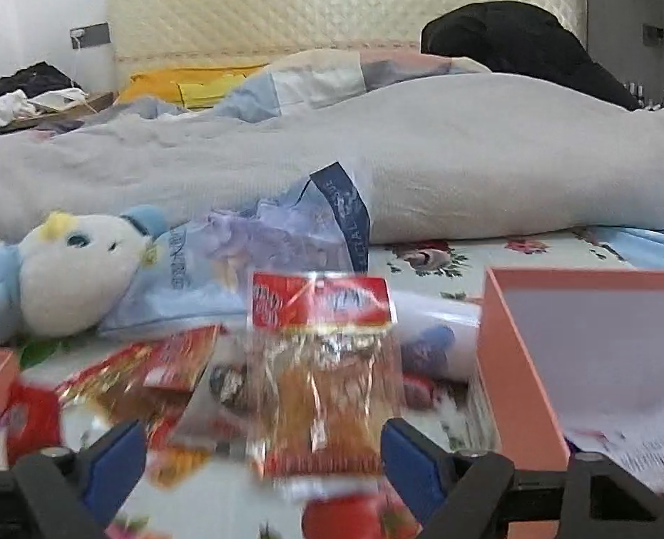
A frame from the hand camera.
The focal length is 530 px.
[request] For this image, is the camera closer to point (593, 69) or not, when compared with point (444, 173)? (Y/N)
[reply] N
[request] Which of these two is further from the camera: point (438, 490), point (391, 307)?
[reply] point (391, 307)
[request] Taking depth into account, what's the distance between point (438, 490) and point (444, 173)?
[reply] 55.3 cm
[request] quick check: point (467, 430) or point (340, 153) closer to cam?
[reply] point (467, 430)
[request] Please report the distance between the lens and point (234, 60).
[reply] 179.3 cm
